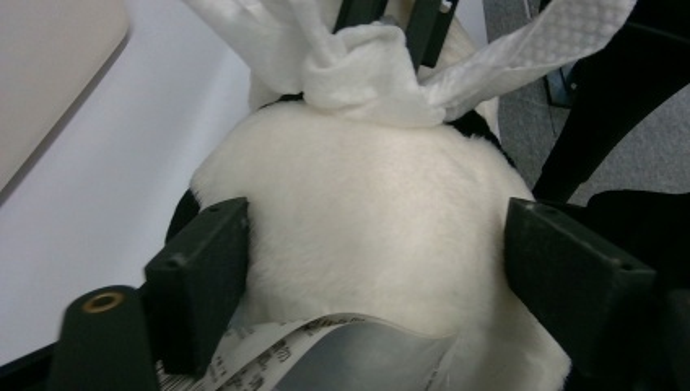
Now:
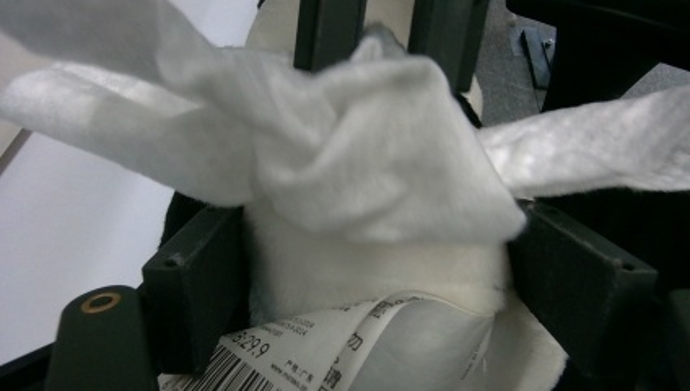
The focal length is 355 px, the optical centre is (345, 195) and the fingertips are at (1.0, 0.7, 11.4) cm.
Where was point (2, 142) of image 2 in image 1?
[50, 120]
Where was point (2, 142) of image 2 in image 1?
[50, 120]
